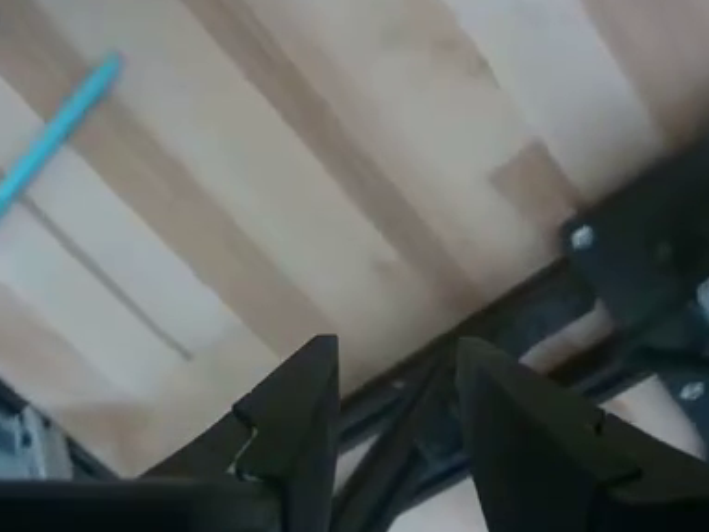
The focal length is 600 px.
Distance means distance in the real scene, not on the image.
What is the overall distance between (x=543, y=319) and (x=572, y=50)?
12.5 cm

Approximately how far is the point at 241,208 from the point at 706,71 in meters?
0.222

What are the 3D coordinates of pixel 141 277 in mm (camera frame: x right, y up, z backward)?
(-114, -6, -319)

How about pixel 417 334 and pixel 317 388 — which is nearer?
pixel 317 388

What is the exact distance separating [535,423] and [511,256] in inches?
9.51

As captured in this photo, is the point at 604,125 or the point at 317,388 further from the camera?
the point at 604,125

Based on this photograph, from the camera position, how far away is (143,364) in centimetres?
34.4

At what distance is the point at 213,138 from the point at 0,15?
107mm

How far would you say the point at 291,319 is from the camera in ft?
1.075

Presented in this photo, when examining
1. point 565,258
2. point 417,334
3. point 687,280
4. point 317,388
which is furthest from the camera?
point 417,334

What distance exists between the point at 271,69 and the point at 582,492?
244 millimetres

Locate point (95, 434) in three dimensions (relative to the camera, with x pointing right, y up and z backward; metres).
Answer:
(-0.160, -0.104, -0.368)

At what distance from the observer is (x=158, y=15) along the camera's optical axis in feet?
0.860

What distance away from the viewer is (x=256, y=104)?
0.912ft

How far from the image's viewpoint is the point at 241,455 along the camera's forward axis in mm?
64

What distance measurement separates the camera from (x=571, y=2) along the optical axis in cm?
25.4

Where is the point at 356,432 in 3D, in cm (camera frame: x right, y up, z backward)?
(0.1, -9.3, -33.8)

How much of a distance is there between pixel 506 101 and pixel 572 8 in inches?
1.82

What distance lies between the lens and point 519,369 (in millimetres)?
92

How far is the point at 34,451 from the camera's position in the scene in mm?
354

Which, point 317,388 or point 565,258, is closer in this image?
point 317,388

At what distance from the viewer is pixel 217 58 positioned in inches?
10.60

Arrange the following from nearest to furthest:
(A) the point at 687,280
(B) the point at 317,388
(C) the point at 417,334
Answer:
(B) the point at 317,388
(A) the point at 687,280
(C) the point at 417,334
